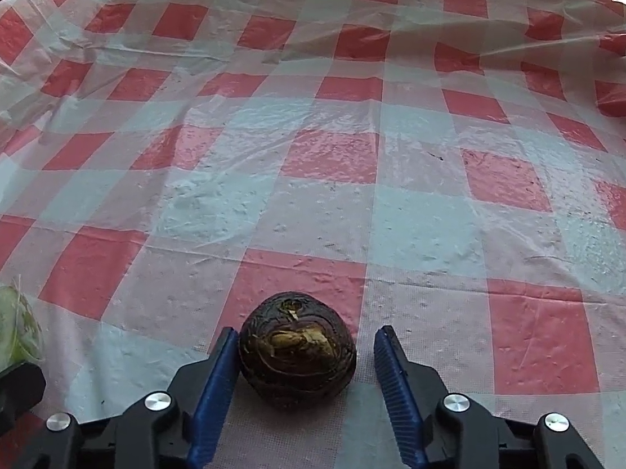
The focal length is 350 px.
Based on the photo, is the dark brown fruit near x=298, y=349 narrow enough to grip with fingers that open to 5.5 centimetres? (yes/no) yes
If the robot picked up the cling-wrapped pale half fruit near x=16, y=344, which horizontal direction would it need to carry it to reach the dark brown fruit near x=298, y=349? right
